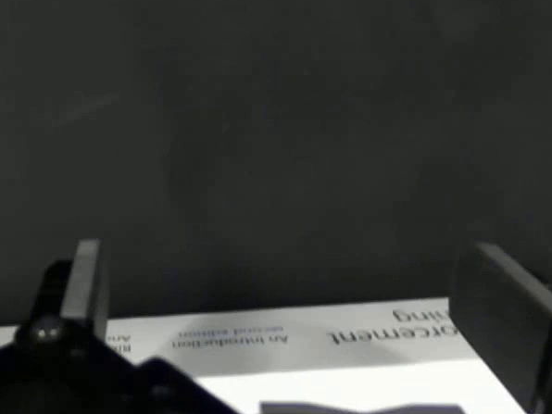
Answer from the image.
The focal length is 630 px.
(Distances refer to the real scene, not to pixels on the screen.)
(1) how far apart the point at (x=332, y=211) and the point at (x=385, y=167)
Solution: 0.022 m
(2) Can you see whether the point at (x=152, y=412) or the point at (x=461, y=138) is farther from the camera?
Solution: the point at (x=461, y=138)
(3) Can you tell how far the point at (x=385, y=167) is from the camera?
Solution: 0.215 m
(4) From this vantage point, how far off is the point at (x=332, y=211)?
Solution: 0.214 m
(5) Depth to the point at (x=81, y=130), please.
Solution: 0.187 m
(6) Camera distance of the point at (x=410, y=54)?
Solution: 0.207 m
